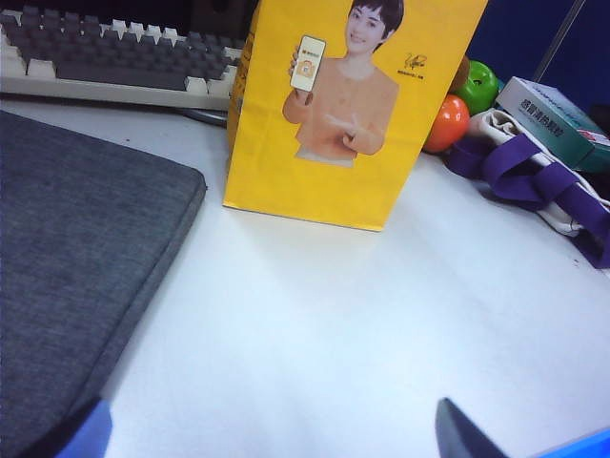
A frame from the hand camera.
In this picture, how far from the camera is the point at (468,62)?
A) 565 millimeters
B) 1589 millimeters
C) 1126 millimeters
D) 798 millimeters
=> A)
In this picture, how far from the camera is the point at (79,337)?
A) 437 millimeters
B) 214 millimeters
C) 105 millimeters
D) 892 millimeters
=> B)
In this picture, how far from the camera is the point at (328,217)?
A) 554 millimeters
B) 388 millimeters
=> B)
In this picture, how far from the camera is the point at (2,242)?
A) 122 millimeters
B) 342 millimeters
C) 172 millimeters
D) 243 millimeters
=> D)
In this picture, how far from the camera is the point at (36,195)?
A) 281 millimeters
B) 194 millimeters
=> A)
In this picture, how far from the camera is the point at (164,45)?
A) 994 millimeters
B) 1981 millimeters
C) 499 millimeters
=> C)
